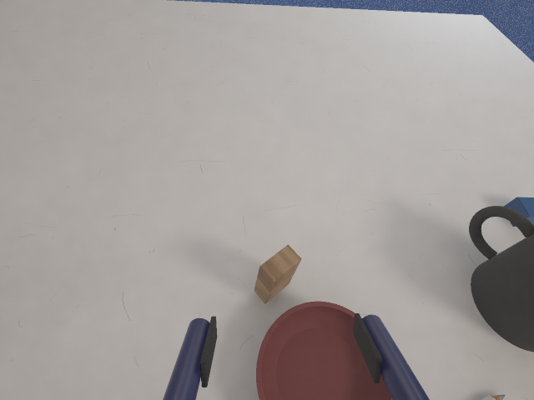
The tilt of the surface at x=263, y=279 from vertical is 0°.
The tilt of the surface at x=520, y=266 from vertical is 1°.
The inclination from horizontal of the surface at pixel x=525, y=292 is 89°.
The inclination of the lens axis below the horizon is 55°.
